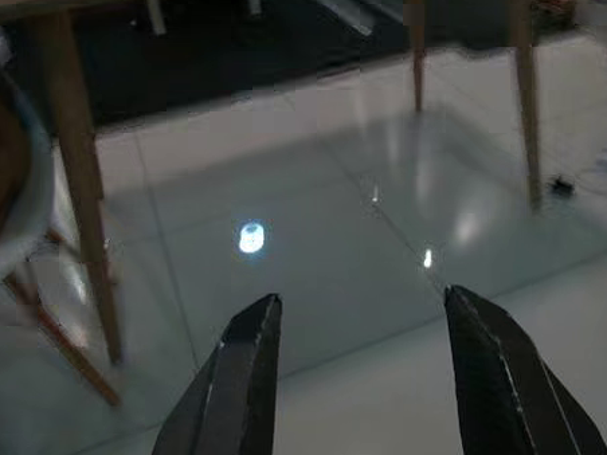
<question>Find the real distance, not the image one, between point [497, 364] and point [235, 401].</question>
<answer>1.5 inches</answer>
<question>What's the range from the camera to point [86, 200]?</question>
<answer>36.1 inches</answer>
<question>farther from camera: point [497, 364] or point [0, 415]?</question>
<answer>point [0, 415]</answer>
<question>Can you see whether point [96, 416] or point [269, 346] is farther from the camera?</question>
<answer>point [96, 416]</answer>
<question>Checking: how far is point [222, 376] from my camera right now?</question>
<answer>3.1 inches</answer>
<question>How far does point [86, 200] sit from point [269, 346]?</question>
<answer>35.4 inches</answer>
